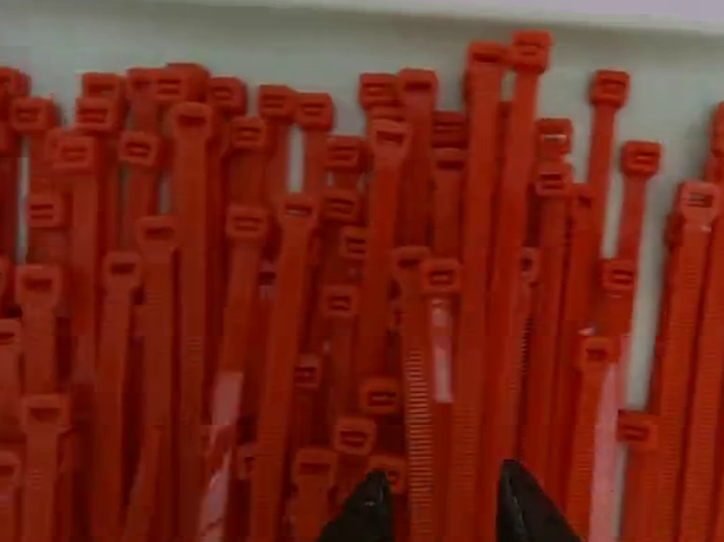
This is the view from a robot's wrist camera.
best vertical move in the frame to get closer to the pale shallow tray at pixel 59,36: up
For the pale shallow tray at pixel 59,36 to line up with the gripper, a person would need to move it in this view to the right.
